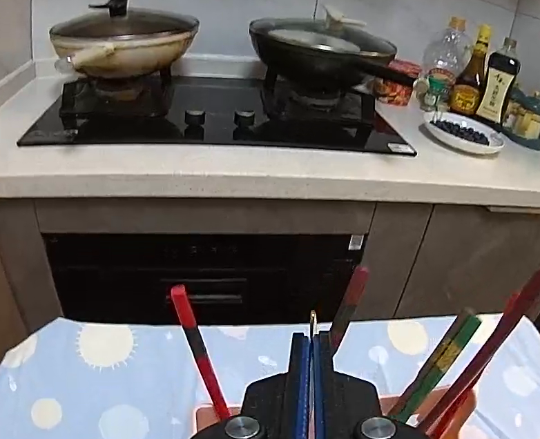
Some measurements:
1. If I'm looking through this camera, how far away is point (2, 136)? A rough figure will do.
70 centimeters.
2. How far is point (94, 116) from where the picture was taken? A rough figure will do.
78 centimeters.
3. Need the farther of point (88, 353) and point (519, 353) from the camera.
Point (519, 353).
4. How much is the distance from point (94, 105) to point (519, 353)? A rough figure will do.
87 centimeters.
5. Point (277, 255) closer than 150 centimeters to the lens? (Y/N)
Y.
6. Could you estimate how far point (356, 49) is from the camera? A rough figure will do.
77 centimeters.
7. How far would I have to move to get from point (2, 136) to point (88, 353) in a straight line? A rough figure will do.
54 centimeters.
